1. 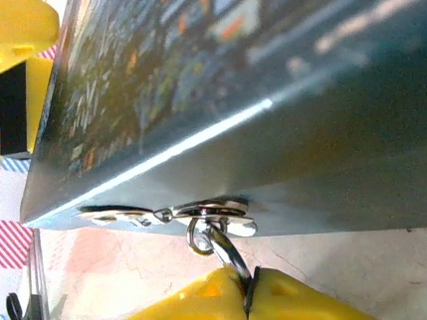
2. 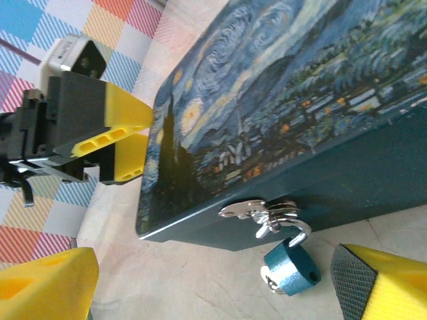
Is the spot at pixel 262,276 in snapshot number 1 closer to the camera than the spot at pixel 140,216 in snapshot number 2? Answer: yep
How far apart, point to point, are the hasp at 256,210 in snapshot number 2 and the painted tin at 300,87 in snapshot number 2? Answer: 5.0 cm
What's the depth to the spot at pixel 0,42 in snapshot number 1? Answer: 13.4 cm
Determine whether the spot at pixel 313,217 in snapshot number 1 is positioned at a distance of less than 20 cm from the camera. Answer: yep
